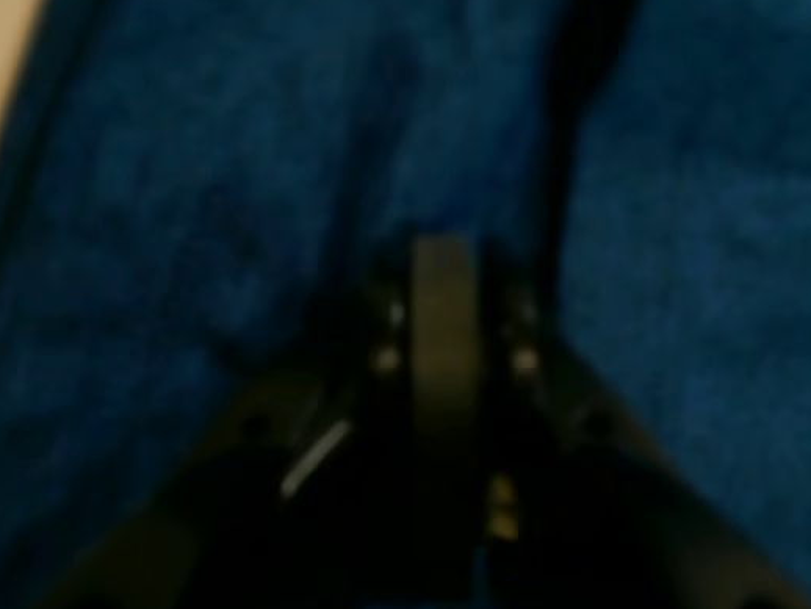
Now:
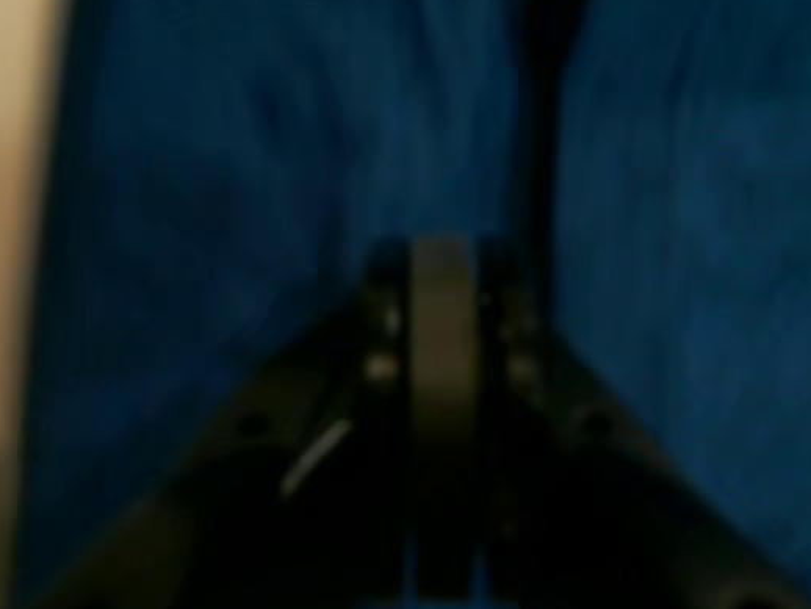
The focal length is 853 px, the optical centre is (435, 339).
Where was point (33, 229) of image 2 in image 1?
out of view
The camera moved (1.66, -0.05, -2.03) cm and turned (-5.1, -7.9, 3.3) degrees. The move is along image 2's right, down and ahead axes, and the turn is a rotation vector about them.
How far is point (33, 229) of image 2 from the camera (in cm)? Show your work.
Same point in image 1: out of view, so can't triangulate
Depth ≈ 11.9 cm
